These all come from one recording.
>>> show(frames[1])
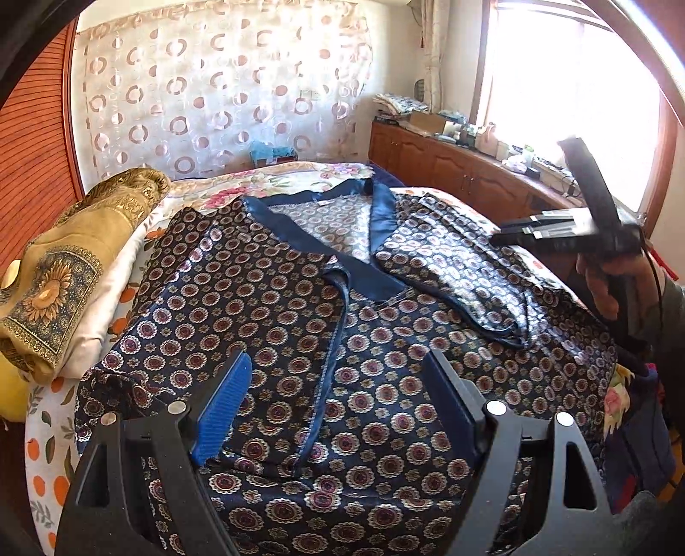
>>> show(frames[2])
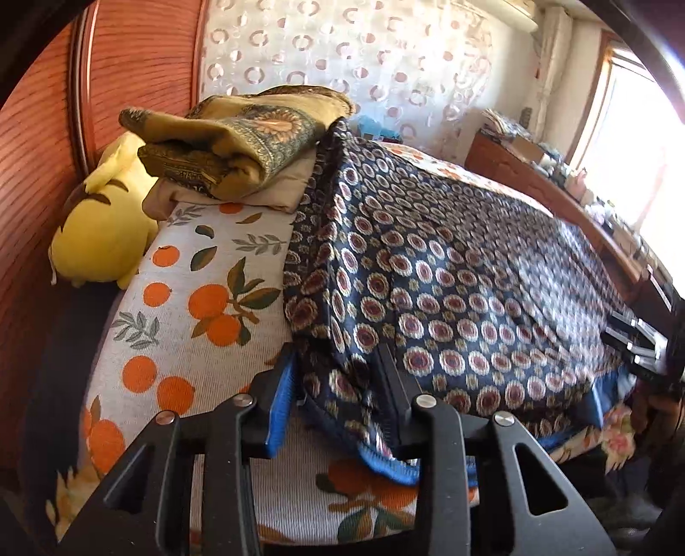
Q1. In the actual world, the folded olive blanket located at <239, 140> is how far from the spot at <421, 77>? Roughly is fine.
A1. about 233 centimeters

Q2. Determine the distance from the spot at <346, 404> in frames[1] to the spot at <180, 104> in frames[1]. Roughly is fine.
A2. about 225 centimeters

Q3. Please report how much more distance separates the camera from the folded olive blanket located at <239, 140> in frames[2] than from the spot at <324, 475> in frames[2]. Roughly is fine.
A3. about 5 centimeters

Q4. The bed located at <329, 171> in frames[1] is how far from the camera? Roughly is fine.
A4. about 143 centimeters

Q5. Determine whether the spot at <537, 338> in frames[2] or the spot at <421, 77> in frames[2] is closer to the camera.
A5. the spot at <537, 338> in frames[2]

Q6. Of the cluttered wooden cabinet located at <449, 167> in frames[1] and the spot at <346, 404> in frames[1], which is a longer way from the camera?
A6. the cluttered wooden cabinet located at <449, 167> in frames[1]

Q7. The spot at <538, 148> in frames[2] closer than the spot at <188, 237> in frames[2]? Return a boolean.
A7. false

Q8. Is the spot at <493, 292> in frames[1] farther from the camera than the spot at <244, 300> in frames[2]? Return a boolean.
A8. true

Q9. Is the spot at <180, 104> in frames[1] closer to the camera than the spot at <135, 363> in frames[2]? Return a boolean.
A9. false

